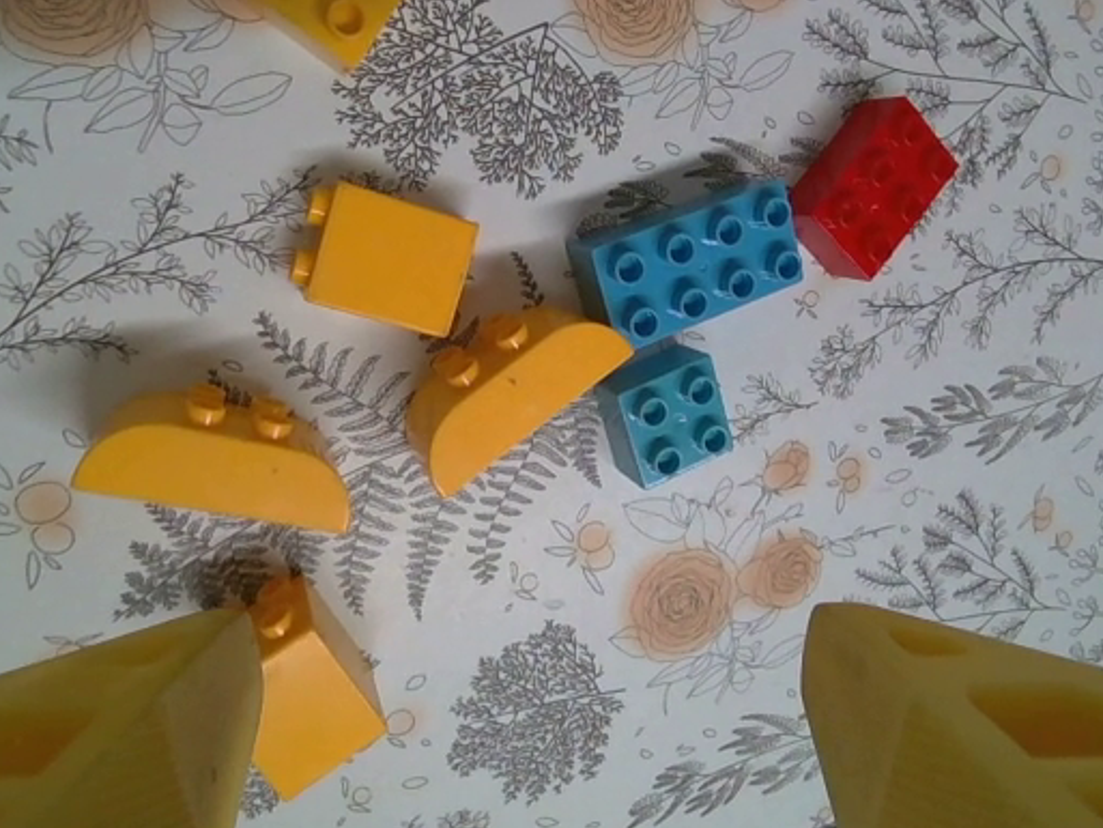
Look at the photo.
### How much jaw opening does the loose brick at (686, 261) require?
3.3 cm

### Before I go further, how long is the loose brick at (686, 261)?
6.6 cm

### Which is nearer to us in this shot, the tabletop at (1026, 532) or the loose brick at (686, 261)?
The loose brick

